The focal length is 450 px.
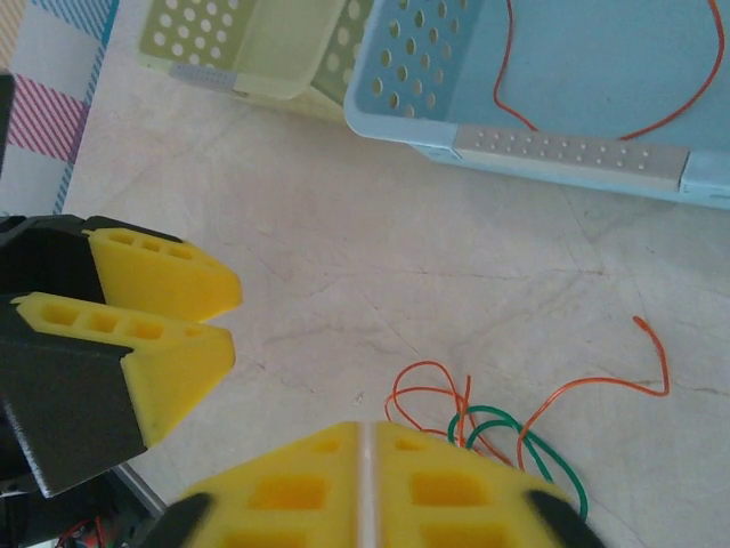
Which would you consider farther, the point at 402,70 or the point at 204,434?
the point at 204,434

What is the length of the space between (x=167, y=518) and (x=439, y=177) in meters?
0.247

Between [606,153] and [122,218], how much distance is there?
1.573 feet

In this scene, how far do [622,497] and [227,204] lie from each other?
1.115 ft

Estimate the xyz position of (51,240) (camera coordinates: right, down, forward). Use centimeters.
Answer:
(-12.1, -1.4, 17.5)

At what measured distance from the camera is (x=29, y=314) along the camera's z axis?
0.126 meters

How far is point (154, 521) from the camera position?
0.380 m

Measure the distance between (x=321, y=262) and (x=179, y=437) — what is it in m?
0.204

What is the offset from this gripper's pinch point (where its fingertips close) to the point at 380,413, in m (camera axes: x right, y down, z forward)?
(0.011, 0.050, 0.184)

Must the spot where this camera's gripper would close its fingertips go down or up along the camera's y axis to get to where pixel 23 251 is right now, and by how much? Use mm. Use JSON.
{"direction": "up", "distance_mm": 44}

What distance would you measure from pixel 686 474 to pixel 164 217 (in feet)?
1.439

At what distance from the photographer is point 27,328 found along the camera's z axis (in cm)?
12.1

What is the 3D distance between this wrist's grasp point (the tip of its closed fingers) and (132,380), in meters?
0.073

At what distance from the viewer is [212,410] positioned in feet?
1.188

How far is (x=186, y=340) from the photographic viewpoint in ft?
0.455

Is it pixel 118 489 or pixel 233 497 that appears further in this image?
pixel 118 489

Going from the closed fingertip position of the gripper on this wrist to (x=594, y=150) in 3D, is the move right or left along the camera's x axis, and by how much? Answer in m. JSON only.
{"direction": "right", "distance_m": 0.078}

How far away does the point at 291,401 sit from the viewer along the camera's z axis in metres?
0.317

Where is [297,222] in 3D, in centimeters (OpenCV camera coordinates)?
(-4.7, -4.0, 33.8)

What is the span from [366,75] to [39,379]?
0.596 feet

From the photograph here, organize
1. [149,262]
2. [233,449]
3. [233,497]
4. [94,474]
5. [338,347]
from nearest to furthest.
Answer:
[233,497] → [94,474] → [149,262] → [338,347] → [233,449]

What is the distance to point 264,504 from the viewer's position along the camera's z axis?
68 mm

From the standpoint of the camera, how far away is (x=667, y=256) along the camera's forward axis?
0.669 ft

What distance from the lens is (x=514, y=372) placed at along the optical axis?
0.772 feet

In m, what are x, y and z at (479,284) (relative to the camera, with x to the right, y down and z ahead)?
(0.068, 0.005, 0.253)

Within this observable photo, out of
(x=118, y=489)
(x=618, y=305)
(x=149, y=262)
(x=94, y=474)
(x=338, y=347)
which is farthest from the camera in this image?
(x=118, y=489)

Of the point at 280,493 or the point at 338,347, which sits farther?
the point at 338,347
